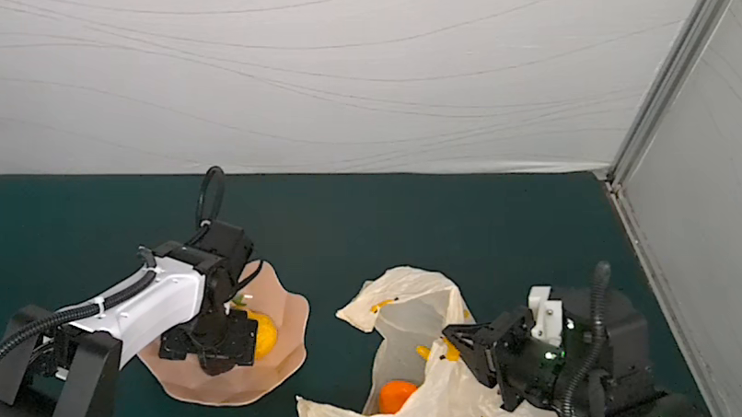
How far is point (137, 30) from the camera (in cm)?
104.7
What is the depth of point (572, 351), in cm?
60.8
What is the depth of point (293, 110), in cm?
116.9
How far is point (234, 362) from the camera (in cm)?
86.9
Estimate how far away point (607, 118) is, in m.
1.198
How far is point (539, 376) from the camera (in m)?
0.659
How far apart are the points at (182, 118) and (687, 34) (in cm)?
81.8
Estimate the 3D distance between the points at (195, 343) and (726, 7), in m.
0.915
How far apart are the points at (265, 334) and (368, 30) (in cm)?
49.1
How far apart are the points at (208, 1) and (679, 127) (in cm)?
81.7
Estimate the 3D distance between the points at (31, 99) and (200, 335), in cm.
58.9
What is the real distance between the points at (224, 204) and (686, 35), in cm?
77.7
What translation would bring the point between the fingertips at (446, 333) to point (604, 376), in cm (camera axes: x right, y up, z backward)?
9.0, -1.0, 19.4
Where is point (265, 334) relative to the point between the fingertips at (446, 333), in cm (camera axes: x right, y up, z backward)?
-21.3, -2.8, -19.0
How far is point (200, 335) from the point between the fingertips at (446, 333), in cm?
29.2
